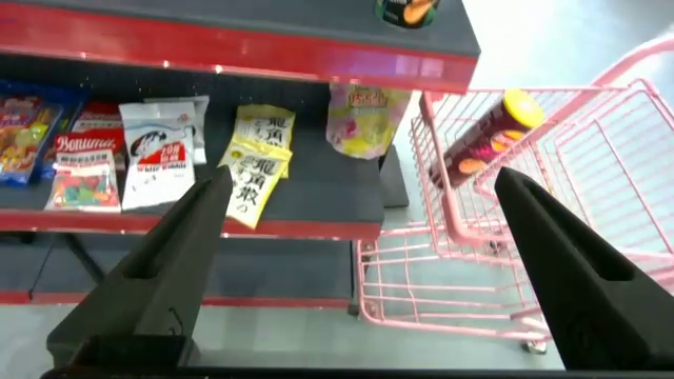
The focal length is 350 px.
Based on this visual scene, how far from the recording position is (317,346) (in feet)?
3.48

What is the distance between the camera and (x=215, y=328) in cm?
103.9

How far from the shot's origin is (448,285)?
119.9cm

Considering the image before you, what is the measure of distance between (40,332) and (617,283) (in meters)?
1.28

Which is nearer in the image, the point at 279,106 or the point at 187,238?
the point at 187,238

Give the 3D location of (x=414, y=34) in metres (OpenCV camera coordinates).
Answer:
(0.083, -0.163, 0.363)

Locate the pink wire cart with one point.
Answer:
(442, 227)

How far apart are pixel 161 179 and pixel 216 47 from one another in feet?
1.36

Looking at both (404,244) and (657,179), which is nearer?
(404,244)

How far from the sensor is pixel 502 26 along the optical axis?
7.413ft

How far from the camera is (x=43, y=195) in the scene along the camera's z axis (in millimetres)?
648

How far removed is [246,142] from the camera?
2.465 feet

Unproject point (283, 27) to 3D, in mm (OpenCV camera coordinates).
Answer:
(-50, -158, 338)

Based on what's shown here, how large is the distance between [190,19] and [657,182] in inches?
85.64

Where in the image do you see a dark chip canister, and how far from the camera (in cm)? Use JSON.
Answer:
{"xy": [493, 134], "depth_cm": 53.6}

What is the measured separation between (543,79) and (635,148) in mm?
599

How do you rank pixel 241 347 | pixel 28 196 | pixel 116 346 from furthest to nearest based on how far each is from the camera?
1. pixel 241 347
2. pixel 28 196
3. pixel 116 346

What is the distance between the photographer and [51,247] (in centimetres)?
98.2

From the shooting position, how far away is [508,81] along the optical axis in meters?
1.98
